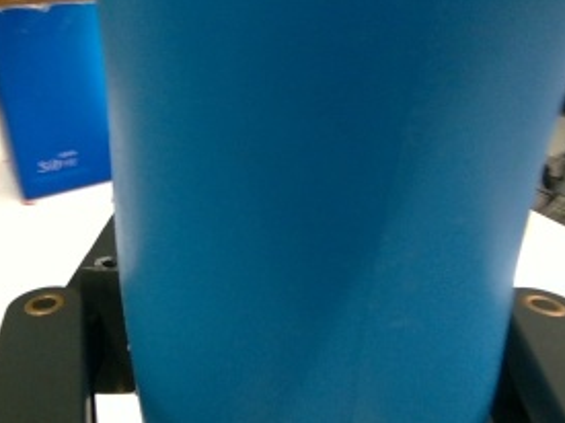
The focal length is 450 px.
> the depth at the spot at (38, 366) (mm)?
Approximately 57mm.
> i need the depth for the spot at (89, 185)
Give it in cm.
Approximately 41cm.
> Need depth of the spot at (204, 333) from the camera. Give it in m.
0.05m from the camera.
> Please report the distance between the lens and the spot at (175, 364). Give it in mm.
The spot at (175, 364) sits about 59mm away.
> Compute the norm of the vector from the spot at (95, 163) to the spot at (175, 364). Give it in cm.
roughly 39cm
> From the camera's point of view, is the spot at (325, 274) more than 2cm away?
Yes
